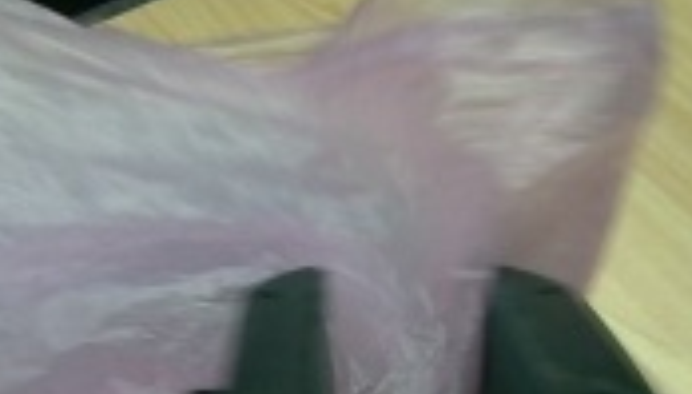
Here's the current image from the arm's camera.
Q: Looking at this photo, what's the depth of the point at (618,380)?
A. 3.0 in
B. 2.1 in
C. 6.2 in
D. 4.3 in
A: A
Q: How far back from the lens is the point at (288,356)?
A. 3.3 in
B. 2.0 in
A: A
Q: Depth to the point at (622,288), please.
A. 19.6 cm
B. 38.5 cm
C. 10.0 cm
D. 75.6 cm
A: B
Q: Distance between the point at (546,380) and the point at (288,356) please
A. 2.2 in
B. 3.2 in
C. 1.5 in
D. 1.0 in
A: D
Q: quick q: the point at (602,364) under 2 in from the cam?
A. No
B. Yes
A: A
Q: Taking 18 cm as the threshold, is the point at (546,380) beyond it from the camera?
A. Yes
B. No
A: B
